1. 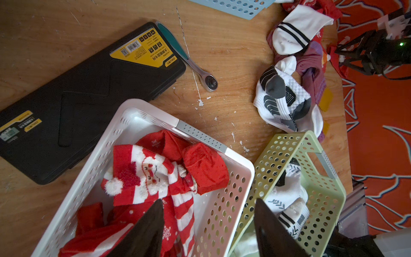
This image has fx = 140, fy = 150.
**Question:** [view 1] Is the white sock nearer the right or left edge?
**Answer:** Right.

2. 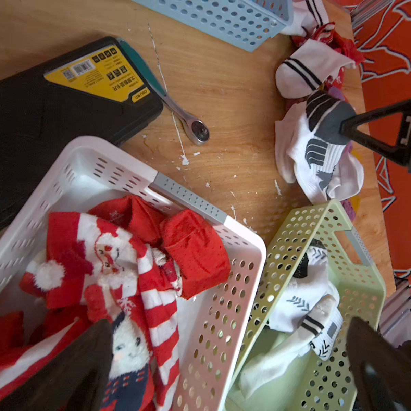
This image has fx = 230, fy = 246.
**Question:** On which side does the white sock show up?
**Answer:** Right.

